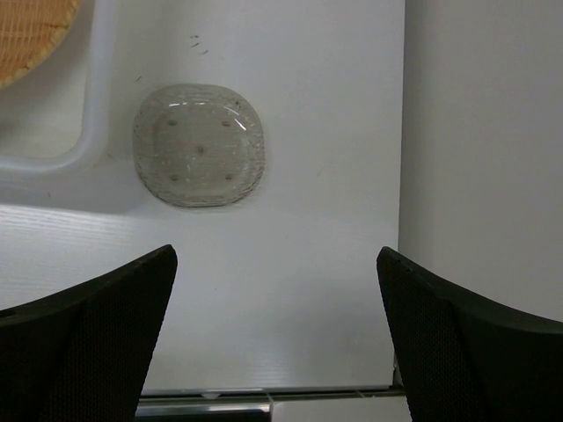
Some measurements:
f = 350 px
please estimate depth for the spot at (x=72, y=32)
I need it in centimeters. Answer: about 37.0 centimeters
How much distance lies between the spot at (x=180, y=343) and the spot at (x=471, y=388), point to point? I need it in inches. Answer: about 14.0 inches
